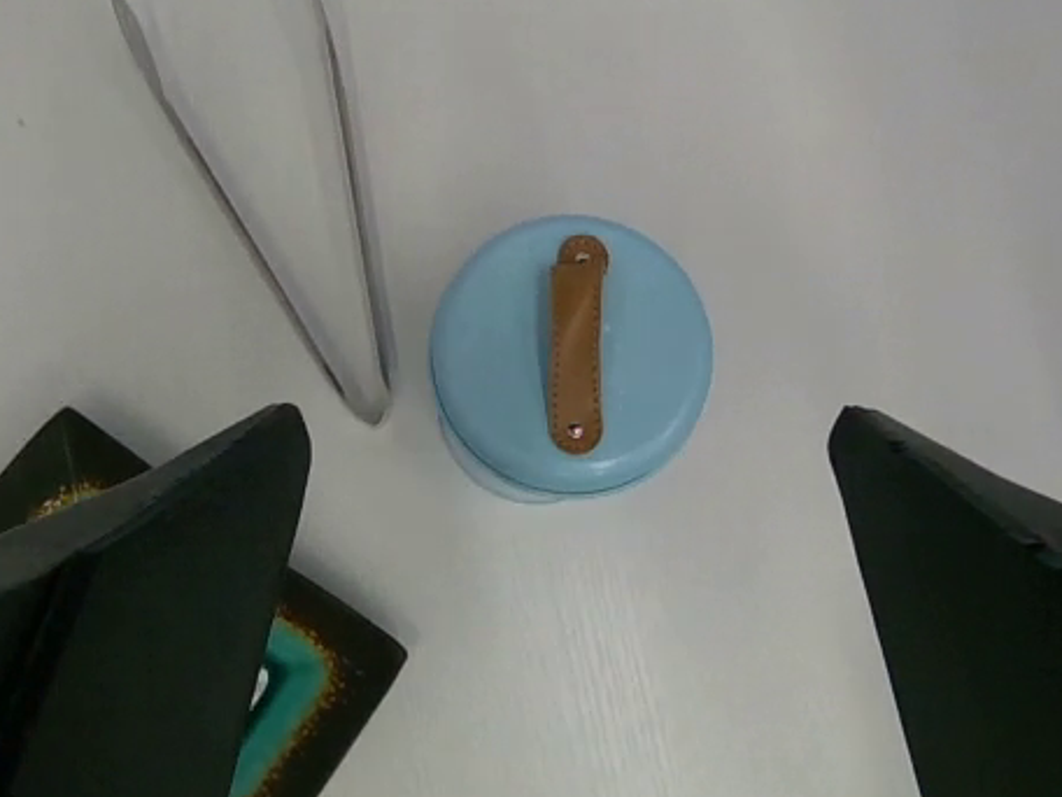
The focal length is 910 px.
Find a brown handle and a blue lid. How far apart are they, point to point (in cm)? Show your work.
Brown handle: at (576, 420), depth ≈ 32.4 cm
Blue lid: at (487, 343), depth ≈ 33.4 cm
Gap in the image plane ≈ 4.2 cm
Depth gap = 33.4 - 32.4 = 1.0 cm
Straight-line distance = √(gap in the image plane² + depth gap²) = √(4.2² + 1.0²) = 4.3 cm
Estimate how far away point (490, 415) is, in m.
0.328
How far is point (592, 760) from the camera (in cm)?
45.3
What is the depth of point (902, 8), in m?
0.586
